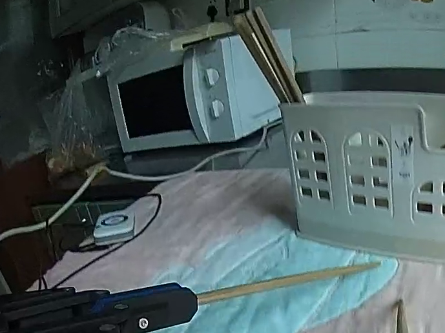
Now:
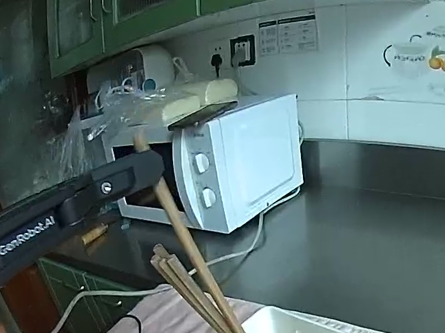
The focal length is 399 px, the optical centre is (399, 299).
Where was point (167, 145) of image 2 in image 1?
[178, 68]
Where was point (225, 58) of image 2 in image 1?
[220, 8]
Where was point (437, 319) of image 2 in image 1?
hidden
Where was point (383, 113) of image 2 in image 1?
[370, 42]
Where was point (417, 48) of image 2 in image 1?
out of view
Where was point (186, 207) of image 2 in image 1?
[194, 122]
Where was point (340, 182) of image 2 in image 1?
hidden
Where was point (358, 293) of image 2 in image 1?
hidden
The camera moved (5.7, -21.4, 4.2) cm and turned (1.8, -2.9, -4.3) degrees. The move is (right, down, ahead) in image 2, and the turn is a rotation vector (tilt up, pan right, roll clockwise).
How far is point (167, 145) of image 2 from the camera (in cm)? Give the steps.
Match in image 1: (178, 68)
Lens distortion: too large to triangulate
Depth ≈ 68.4 cm
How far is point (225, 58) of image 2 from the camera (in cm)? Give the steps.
Match in image 1: (220, 8)
Lens distortion: too large to triangulate
Depth ≈ 89.1 cm
